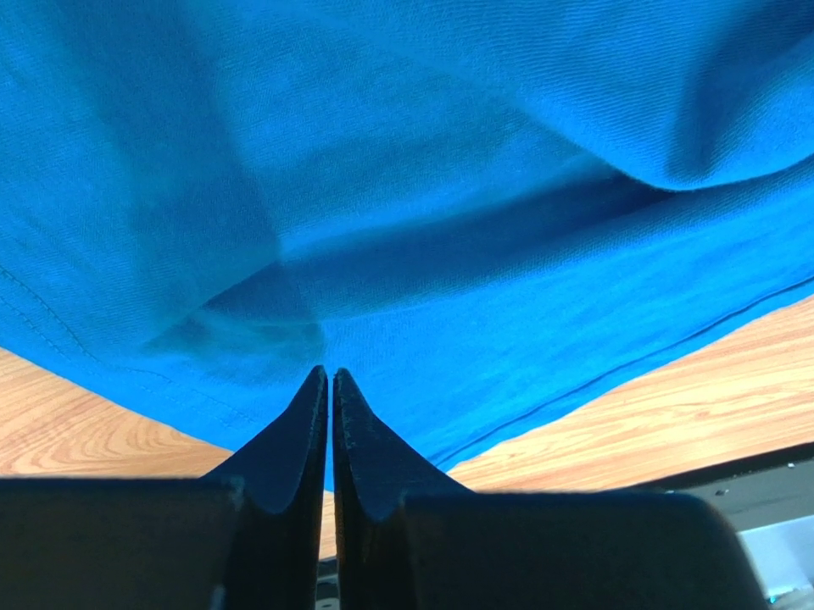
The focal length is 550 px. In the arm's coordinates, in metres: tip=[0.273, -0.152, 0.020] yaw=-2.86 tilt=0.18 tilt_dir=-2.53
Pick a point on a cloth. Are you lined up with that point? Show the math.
Cloth: at (470, 197)
Spot straight below the gripper: (323, 345)
Gap right in the picture ~ 0.032 m
Gap up in the picture ~ 0.051 m
Picture right, in the arm's axes = (cos(yaw), sin(yaw)) = (cos(-2.86), sin(-2.86)) = (-0.961, -0.278)
Picture up, in the arm's axes = (-sin(yaw), cos(yaw)) = (0.278, -0.961)
Move = gap right * picture right + gap up * picture up = 0.032 * (-0.961, -0.278) + 0.051 * (0.278, -0.961) = (-0.017, -0.058) m
New position = tip + move = (0.273, -0.152) + (-0.017, -0.058) = (0.256, -0.210) m
Length of the move = sqrt((-0.017)**2 + (-0.058)**2) = 0.060 m
Lined up (within 0.02 m)? 0.060 >= 0.02, so no
